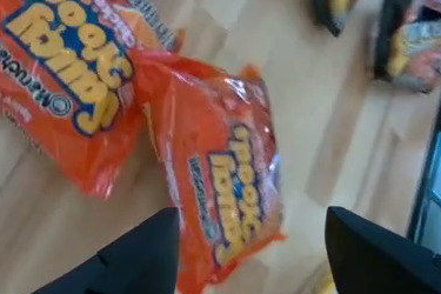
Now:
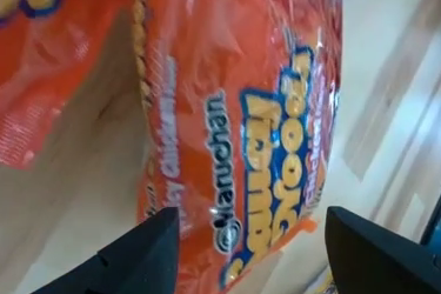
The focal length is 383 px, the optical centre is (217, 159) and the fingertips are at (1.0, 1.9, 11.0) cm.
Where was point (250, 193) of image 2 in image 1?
[221, 208]
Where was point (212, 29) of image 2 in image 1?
[185, 124]
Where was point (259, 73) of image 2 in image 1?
[214, 142]
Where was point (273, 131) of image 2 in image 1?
[231, 172]
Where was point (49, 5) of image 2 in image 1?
[109, 125]
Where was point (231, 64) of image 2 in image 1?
[198, 139]
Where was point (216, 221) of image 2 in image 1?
[202, 223]
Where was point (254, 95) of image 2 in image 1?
[214, 154]
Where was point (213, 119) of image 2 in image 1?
[193, 169]
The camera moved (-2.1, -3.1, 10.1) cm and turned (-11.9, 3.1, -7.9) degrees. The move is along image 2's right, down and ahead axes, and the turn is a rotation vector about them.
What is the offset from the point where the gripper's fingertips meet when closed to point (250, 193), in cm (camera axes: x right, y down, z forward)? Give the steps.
Same point in image 1: (221, 208)
Lens distortion: small
Without the rotation = (221, 208) rotated by (11.9, -3.1, 7.9) degrees = (199, 127)
Parallax in y = 127 - 193 = -66 px
Pixels from centre = 127 - 159 = -32 px
Depth = (focal length * move down - pixels from centre * move ahead) / parallax = (383 * (-3.1) - (-32) * 10.1) / (-66) = (-1187.3 - (-323.2)) / (-66) = -864.1 / (-66) = 13.1 cm
Right of the camera = (x - centre x) * depth / focal length = (250 - 217) * 13.1 / 383 = 1.1 cm
Down from the camera = (y - centre y) * depth / focal length = (193 - 159) * 13.1 / 383 = 1.2 cm
Offset = (right, down, depth) - fingertips = (1.1, 1.2, 13.1) - (1.0, 1.9, 11.0) = (0.1, -0.7, 2.1) cm
If I closed now, would that point be between the fingertips? no
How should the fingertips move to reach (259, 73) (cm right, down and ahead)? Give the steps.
Same point in image 1: (214, 142)
Lens distortion: small
Without the rotation = (214, 142) rotated by (11.9, -3.1, 7.9) degrees = (201, 59)
Parallax in x = 201 - 259 = -58 px
Pixels from centre = 201 - 217 = -16 px
Depth = (focal length * move right - pixels from centre * move ahead) / parallax = (383 * (-2.1) - (-16) * 10.1) / (-58) = (-804.3 - (-161.6)) / (-58) = -642.7 / (-58) = 11.1 cm
Right of the camera = (x - centre x) * depth / focal length = (259 - 217) * 11.1 / 383 = 1.2 cm
Down from the camera = (y - centre y) * depth / focal length = (73 - 159) * 11.1 / 383 = -2.5 cm
Offset = (right, down, depth) - fingertips = (1.2, -2.5, 11.1) - (1.0, 1.9, 11.0) = (0.2, -4.4, 0.1) cm
If I closed now, would that point be between the fingertips? no
